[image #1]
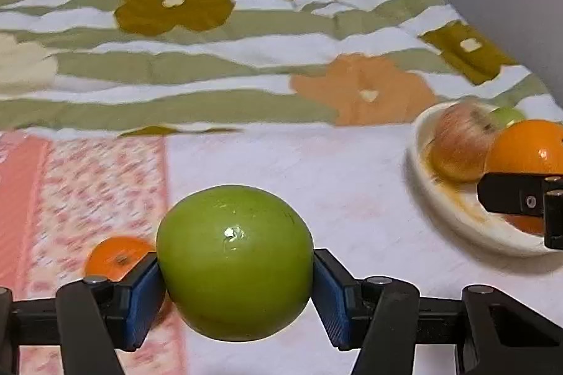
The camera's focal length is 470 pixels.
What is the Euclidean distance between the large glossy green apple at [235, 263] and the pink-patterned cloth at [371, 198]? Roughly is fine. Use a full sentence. Going straight from the large glossy green apple at [235, 263] to the pink-patterned cloth at [371, 198] covers 29 centimetres.
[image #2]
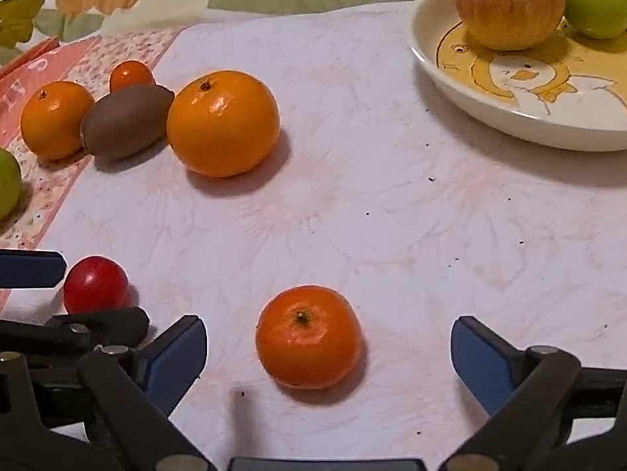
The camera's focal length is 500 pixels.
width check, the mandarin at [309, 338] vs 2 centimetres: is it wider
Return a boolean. True
